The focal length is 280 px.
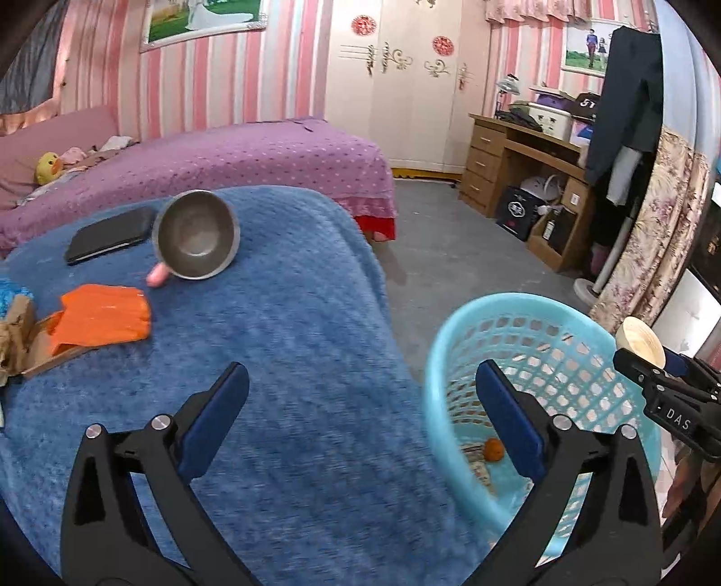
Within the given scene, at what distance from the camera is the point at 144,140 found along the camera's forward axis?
6.288 ft

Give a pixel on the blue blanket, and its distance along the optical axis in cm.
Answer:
(280, 315), 20.2 cm

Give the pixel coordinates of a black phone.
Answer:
[111,234]

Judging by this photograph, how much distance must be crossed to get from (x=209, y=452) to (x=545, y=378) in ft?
1.143

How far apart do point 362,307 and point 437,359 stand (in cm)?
7.5

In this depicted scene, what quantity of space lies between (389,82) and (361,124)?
18.32 inches

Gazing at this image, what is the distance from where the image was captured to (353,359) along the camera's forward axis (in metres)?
0.179

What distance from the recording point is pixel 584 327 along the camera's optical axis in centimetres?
22.8

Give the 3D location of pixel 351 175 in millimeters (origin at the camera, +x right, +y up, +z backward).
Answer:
(-32, 397, -939)

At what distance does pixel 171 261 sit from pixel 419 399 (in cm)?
23.5

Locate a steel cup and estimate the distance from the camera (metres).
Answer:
[196, 234], 0.253 metres

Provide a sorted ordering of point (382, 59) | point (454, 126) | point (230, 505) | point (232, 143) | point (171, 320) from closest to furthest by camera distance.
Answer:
point (230, 505) → point (171, 320) → point (232, 143) → point (382, 59) → point (454, 126)

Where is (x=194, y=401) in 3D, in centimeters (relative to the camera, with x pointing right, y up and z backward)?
(-5.5, -3.8, -7.4)

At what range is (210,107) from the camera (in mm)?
2024

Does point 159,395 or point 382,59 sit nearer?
point 159,395

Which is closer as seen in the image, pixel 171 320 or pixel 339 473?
pixel 339 473

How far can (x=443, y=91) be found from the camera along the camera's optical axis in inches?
79.47

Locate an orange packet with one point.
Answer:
[107,315]

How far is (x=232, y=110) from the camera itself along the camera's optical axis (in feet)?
6.971

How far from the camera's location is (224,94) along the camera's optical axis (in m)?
1.991

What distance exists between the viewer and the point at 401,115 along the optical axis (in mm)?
2095
